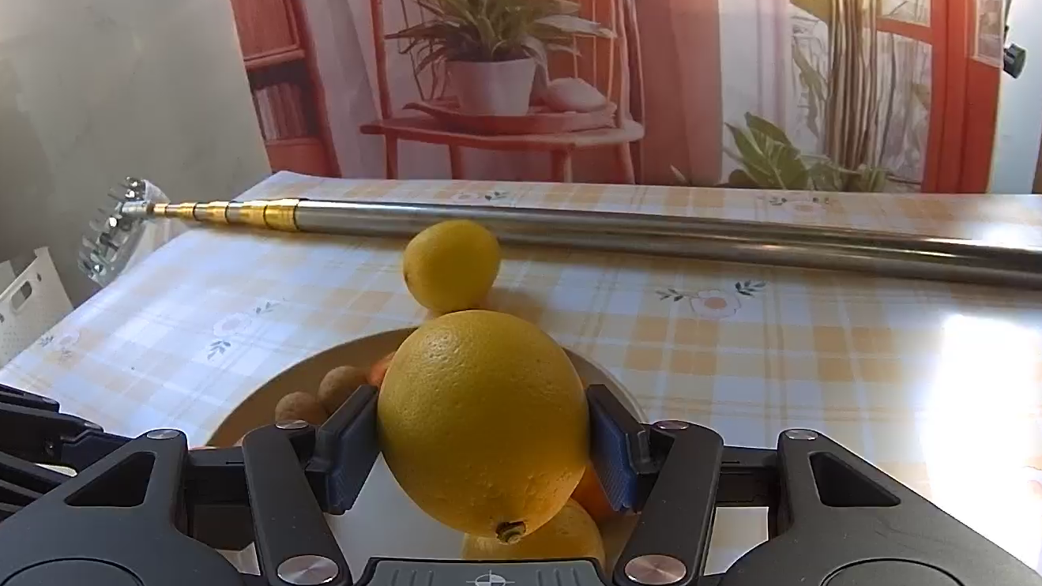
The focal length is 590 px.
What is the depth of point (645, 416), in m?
0.265
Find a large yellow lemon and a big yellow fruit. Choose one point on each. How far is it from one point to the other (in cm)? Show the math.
Large yellow lemon: at (569, 535), depth ≈ 14.2 cm
Big yellow fruit: at (481, 403), depth ≈ 11.3 cm
Offset in the image plane ≈ 5.0 cm
Depth offset = 14.2 − 11.3 = 2.9 cm
Straight-line distance = √(offset in the image plane² + depth offset²) = √(5.0² + 2.9²) = 5.8 cm
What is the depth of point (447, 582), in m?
0.056
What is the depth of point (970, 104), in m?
0.526
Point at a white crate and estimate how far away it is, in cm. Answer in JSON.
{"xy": [7, 314], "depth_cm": 89.2}
